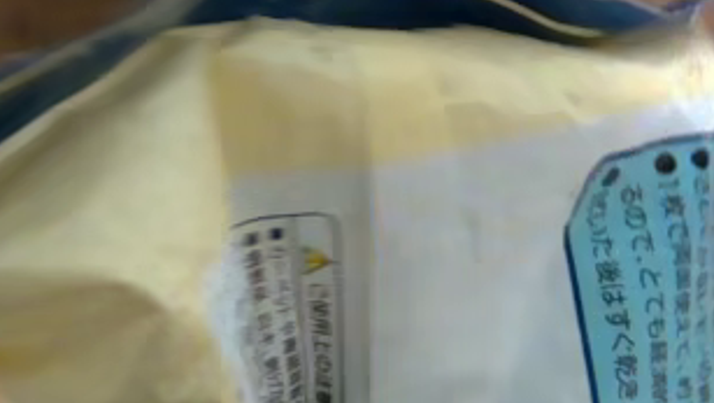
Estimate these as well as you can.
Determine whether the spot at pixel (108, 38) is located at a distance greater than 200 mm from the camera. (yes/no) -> no
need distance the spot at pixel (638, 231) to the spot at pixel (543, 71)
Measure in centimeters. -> ~2.4 cm
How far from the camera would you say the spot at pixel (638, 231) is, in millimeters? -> ~106 mm
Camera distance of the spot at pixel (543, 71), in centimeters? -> ~10.4 cm
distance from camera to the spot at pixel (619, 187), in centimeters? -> ~10.6 cm
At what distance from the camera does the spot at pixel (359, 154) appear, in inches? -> ~3.6 in
